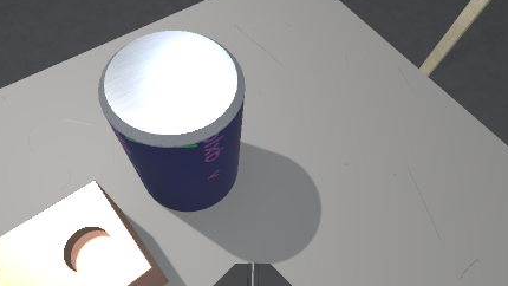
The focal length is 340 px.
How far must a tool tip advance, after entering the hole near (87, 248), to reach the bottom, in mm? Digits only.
10

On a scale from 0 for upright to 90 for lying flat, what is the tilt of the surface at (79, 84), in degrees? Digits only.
90

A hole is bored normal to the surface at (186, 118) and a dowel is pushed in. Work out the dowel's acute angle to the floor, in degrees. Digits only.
90

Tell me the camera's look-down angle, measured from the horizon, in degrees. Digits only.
61

